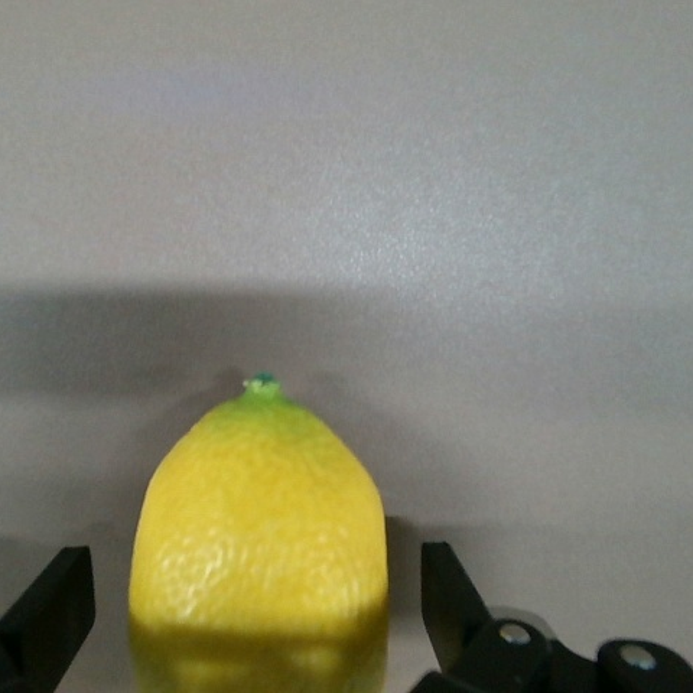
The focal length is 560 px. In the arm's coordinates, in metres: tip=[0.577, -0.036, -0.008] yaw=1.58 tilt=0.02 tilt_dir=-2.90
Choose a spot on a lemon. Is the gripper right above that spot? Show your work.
Lemon: pixel (257, 533)
Spot straight below the gripper: (258, 552)
Offset right in the image ≈ 0.004 m
Offset up in the image ≈ 0.029 m
Image right, in the arm's axes = (cos(yaw), sin(yaw)) = (cos(1.58), sin(1.58)) = (-0.009, 1.000)
Image up, in the arm's axes = (-sin(yaw), cos(yaw)) = (-1.000, -0.009)
Move = offset right × image right + offset up × image up = 0.004 × (-0.009, 1.000) + 0.029 × (-1.000, -0.009) = (-0.029, 0.004) m
Goal = tip + move = (0.577, -0.036) + (-0.029, 0.004) = (0.548, -0.032) m
Distance to move = √((-0.029)² + 0.004²) = 0.029 m
Lined up (within 0.02 m)? 0.029 ≥ 0.02, so no
